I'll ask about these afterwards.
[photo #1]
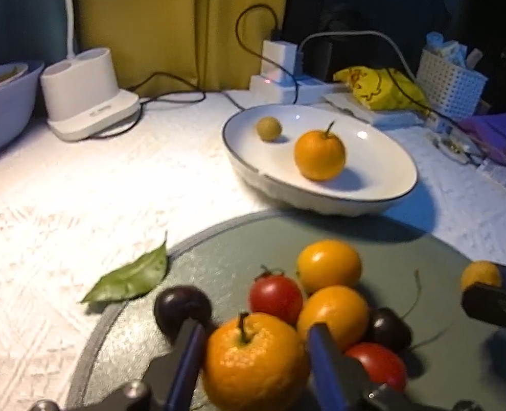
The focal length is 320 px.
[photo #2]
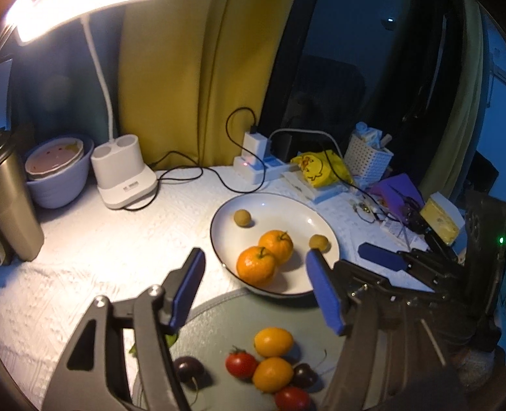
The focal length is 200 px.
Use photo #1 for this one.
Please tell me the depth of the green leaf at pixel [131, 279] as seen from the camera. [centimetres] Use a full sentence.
From where the picture was taken, the green leaf at pixel [131, 279] is about 16.5 cm away.

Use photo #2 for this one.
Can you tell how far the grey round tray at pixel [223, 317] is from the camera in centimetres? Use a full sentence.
The grey round tray at pixel [223, 317] appears at a camera distance of 18.2 cm.

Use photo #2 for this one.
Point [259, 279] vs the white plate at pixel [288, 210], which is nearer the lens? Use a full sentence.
Comparing point [259, 279] and the white plate at pixel [288, 210], the smaller distance from the camera belongs to point [259, 279].

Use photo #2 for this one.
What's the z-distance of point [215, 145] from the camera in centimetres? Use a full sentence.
The distance from the camera to point [215, 145] is 37.7 cm.

